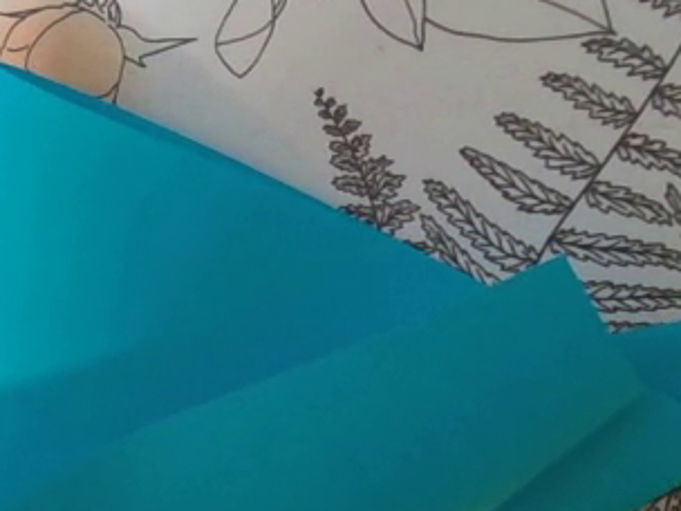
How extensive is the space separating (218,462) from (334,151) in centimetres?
3.4

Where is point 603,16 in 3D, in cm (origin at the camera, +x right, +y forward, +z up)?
(2.3, 7.8, 2.1)

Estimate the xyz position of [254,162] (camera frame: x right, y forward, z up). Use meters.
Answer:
(-0.009, 0.095, 0.010)

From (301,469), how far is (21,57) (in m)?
0.057

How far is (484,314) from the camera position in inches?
3.08

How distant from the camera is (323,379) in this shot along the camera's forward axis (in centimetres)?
8.4

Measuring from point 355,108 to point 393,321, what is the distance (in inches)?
0.86

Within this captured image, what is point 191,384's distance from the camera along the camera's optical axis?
99mm

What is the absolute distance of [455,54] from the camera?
84 millimetres

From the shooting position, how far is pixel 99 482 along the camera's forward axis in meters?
0.095

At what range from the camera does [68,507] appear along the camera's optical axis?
0.097m

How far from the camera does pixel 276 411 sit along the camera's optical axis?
0.086m

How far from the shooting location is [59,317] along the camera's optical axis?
0.104 meters

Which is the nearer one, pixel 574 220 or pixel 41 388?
pixel 574 220

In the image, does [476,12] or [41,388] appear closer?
[476,12]

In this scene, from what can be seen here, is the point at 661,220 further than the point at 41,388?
No

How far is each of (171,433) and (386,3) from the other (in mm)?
48

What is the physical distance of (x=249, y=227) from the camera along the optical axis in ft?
0.305

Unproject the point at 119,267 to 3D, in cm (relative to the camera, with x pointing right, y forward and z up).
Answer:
(-2.5, 9.9, -0.1)

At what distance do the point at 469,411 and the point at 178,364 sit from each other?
0.035 m
